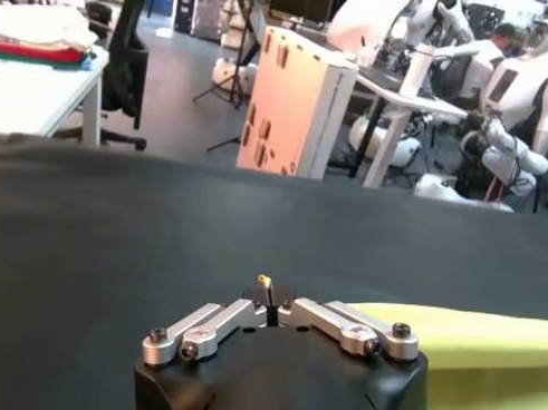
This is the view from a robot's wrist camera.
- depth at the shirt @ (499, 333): 274 mm.
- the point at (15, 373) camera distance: 237 mm.
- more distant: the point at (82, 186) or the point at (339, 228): The point at (339, 228).
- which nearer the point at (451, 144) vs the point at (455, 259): The point at (455, 259).
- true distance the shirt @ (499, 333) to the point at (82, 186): 438 mm.
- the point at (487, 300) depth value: 462 mm.
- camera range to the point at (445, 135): 4301 mm.
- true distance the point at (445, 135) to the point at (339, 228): 4314 mm.
